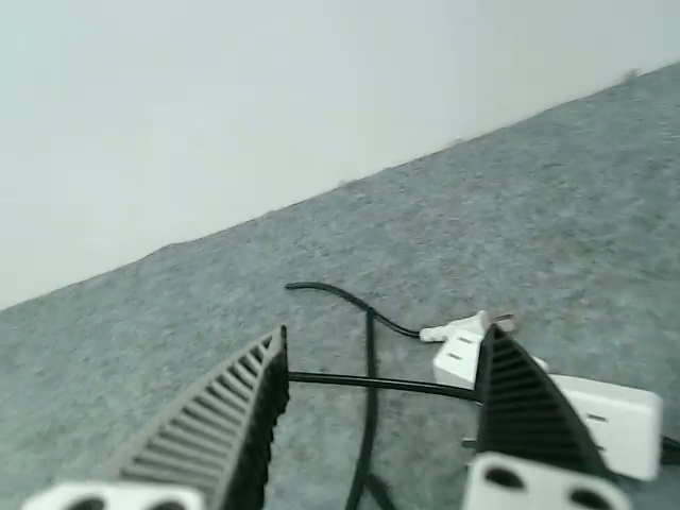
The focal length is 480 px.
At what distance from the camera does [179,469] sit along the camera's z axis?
0.261 ft

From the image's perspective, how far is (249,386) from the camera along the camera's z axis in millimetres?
100

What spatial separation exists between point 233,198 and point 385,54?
18.5cm

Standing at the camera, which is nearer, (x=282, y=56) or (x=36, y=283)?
(x=282, y=56)

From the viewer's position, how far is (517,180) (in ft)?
1.295

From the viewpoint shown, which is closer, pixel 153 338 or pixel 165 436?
pixel 165 436

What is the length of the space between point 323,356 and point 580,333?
0.483 feet

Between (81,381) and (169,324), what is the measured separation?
7.0 cm

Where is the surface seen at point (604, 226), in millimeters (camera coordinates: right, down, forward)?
(176, -20, 319)

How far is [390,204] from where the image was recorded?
0.423 m

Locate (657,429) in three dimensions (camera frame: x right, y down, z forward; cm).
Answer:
(12.3, 6.7, 18.5)

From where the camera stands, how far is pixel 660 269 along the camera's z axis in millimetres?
276

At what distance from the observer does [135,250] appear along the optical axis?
45.4 centimetres

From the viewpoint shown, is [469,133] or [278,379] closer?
[278,379]

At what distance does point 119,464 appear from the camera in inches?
3.10

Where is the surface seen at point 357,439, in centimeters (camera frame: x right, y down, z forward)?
(1.0, 9.4, 24.6)

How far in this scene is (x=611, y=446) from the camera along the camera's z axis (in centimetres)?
19.1

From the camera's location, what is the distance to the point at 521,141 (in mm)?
441

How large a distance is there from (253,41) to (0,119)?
0.206m

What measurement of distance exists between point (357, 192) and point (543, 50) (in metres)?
0.210

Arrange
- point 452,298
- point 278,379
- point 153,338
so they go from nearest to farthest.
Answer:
point 278,379
point 452,298
point 153,338

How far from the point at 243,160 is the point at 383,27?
6.43 inches

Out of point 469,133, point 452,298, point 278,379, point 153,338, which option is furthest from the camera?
point 469,133
